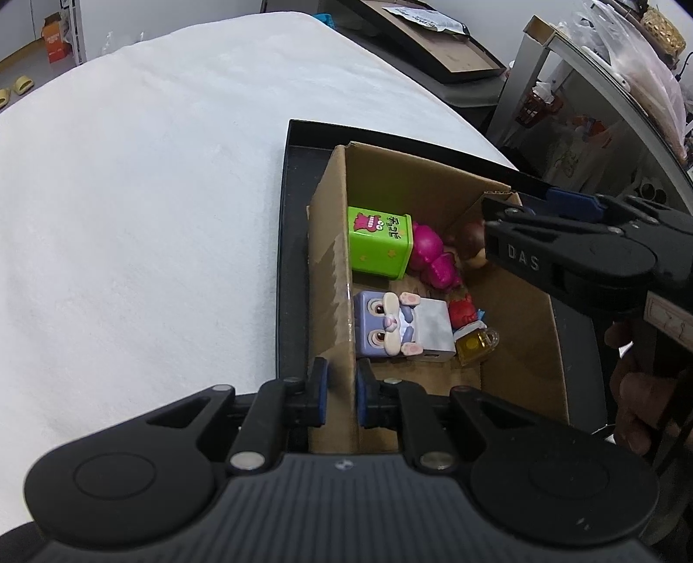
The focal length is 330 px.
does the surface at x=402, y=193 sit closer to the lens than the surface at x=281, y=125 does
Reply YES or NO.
YES
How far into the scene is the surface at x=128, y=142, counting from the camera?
271mm
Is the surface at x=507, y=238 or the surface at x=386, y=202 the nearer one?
the surface at x=507, y=238
